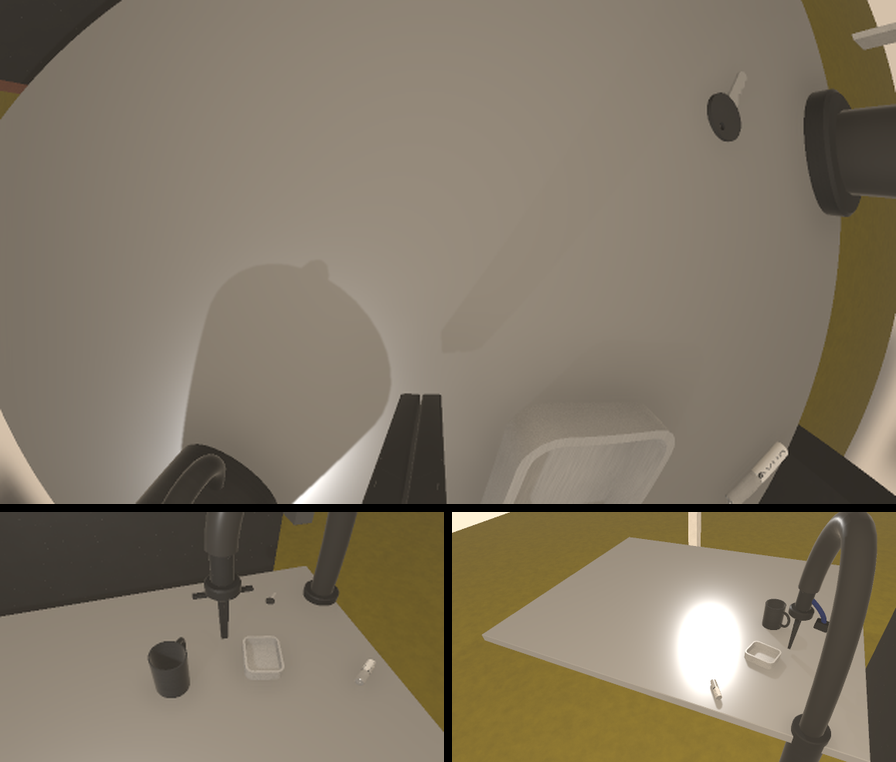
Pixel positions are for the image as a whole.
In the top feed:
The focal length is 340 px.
distance from camera to the battery seen at [755, 473] = 0.150 metres.
the key seen at [727, 111] z-depth = 0.113 metres.
lens-to-point [593, 118] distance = 0.115 metres.
point [576, 475] range from camera = 0.137 metres.
3D distance between the battery seen at [755, 473] and the key seen at [727, 111] = 0.279 metres.
depth to point [661, 281] = 0.126 metres.
